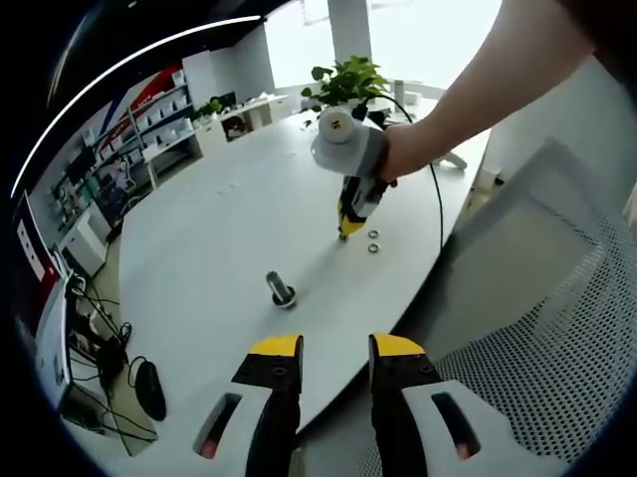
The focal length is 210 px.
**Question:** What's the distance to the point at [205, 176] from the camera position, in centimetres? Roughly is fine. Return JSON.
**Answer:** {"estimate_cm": 73}

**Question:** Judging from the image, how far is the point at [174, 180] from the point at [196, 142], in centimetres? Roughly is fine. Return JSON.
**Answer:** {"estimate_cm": 237}

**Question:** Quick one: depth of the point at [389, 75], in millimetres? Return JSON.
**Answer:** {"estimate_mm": 2059}

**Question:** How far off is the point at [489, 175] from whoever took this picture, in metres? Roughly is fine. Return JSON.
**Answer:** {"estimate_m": 1.68}

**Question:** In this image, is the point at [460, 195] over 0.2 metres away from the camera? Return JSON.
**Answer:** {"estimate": true}

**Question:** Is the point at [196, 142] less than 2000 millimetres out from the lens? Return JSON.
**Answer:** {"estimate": false}

